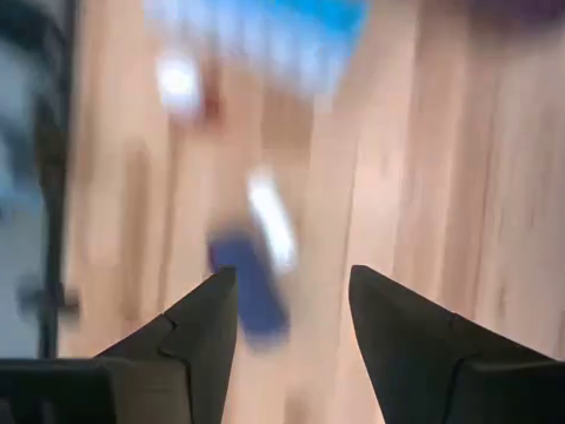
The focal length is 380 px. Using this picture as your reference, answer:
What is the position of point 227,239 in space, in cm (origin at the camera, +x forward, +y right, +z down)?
(36.5, -5.3, 2.7)

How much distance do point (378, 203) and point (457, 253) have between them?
8.7cm

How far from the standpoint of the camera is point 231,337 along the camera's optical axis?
9.0 centimetres

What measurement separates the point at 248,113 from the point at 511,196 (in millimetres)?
255

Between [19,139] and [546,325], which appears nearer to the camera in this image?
[19,139]

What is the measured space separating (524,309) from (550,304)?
0.93 inches

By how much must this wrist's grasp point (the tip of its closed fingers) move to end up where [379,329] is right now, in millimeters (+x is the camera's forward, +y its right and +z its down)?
(-23, 18, 7)

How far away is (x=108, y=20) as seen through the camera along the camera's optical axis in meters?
0.359

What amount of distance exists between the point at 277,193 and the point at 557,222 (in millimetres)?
259

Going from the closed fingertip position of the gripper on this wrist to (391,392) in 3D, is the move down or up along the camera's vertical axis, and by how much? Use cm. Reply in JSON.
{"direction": "down", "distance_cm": 1.9}

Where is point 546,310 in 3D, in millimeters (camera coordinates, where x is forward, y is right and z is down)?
(367, 245, 91)

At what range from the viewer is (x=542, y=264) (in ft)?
1.200

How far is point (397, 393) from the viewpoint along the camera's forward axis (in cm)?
8.0

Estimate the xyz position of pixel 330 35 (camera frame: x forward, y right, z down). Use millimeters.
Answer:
(327, 40, -150)

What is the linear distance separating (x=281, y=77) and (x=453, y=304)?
10.54 inches

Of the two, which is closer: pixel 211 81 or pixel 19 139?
pixel 19 139

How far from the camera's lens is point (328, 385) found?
1.213 feet

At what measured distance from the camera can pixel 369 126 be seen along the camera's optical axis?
362mm

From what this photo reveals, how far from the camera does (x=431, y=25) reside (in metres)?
0.359

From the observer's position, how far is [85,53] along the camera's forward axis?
360mm

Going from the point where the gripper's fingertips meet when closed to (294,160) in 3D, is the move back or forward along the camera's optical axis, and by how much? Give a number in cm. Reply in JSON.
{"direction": "forward", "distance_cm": 25.4}

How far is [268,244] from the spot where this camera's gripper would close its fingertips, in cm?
25.5

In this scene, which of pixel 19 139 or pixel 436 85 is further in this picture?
pixel 436 85

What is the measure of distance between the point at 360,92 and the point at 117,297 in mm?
307

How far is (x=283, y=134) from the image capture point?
362 mm
